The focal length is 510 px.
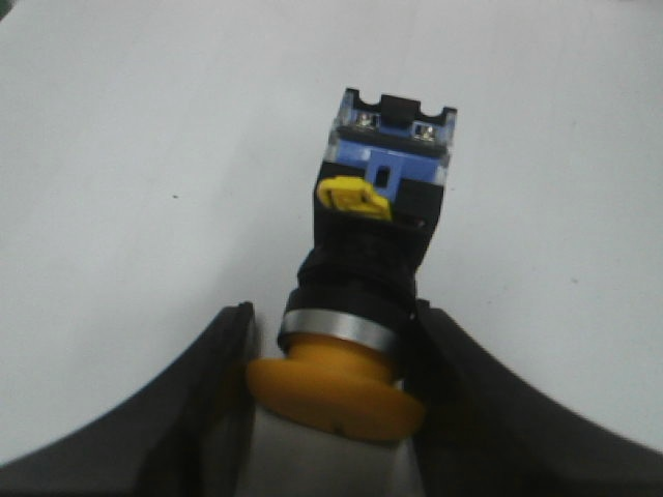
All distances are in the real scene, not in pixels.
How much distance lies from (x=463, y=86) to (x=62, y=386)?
15.2 cm

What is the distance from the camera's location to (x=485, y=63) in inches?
7.18

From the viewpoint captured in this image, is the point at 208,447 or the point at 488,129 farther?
the point at 488,129

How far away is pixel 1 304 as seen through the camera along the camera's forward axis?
140mm

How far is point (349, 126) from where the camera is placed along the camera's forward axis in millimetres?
125

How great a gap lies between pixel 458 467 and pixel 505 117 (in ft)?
0.391

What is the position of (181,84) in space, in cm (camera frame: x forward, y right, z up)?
(17.9, -5.3, 5.0)

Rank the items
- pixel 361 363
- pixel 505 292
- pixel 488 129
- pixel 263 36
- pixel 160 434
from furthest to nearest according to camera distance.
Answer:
1. pixel 263 36
2. pixel 488 129
3. pixel 505 292
4. pixel 361 363
5. pixel 160 434

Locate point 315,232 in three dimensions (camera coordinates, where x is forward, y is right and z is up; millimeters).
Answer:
(120, -4, -2)

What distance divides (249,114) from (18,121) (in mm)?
77

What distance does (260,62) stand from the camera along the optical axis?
0.185 metres

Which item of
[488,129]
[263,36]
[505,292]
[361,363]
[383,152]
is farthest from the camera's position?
[263,36]

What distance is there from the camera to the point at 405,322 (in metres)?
0.108

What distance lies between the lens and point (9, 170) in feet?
0.530

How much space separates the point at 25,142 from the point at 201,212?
66 mm

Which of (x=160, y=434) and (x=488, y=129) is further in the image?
(x=488, y=129)

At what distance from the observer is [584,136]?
0.166m

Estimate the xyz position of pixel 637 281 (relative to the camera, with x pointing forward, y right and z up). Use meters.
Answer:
(0.142, 0.084, -0.015)

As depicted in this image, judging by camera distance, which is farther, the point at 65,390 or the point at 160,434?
the point at 65,390

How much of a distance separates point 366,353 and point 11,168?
0.432ft

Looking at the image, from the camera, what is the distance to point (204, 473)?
0.276 ft

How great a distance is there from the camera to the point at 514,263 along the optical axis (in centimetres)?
14.5

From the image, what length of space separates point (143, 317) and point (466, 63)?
0.137 meters
